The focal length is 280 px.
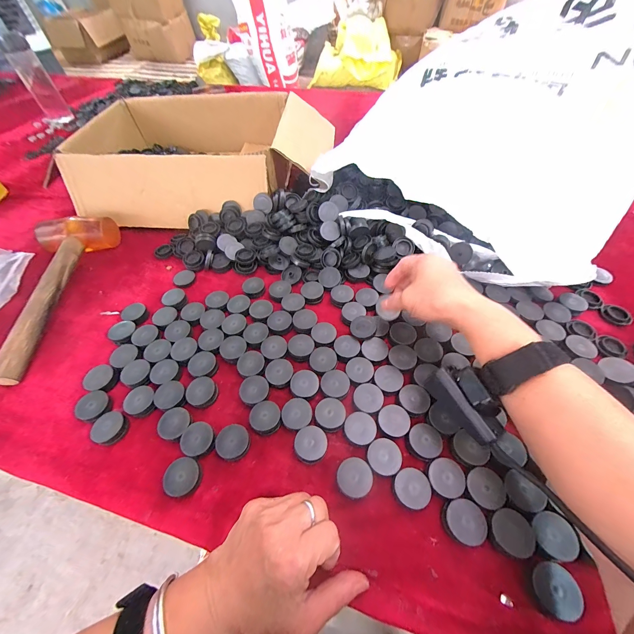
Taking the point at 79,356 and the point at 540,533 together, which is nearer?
the point at 540,533

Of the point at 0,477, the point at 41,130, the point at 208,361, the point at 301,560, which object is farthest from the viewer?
the point at 0,477

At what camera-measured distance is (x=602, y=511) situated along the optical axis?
165 millimetres

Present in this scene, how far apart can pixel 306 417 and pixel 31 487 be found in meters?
1.270

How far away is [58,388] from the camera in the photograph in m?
0.344

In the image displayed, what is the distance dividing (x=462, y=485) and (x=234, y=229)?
0.454 m

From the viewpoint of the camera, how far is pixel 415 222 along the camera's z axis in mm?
423

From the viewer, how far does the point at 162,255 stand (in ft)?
1.559

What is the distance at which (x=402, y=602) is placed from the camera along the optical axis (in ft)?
0.714

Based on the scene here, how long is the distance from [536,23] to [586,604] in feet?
2.537

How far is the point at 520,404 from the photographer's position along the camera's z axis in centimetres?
20.8

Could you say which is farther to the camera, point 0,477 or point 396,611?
point 0,477

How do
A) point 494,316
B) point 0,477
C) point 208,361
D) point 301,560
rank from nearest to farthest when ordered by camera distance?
1. point 301,560
2. point 494,316
3. point 208,361
4. point 0,477

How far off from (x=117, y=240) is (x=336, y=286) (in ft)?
1.400

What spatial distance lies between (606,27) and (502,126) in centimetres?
19.7

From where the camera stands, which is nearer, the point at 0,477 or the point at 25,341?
the point at 25,341

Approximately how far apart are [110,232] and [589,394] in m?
0.658

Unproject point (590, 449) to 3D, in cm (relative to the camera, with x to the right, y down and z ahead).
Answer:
(17.1, 8.3, 17.3)

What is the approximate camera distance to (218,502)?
0.264 metres

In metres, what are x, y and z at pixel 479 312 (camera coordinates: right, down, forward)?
(0.141, -0.004, 0.240)

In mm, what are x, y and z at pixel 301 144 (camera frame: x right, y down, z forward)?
(-29, -315, 507)

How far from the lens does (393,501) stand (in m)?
0.259

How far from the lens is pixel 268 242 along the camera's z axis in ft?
1.473
